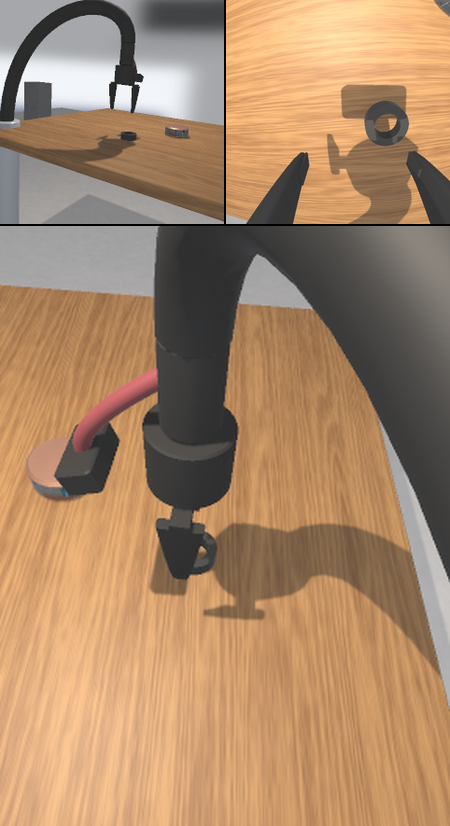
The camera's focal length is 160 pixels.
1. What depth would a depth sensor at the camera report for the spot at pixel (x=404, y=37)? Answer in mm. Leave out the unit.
166
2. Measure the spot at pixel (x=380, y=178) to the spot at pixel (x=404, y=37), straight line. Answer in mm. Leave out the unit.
202
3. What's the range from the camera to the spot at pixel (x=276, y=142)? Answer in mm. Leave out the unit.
225
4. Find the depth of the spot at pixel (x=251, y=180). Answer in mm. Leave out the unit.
259
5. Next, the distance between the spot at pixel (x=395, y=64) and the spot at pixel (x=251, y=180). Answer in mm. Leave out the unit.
306
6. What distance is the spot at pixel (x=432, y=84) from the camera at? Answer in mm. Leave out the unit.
180
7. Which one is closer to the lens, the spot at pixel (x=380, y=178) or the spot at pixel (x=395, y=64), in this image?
spot at pixel (x=395, y=64)
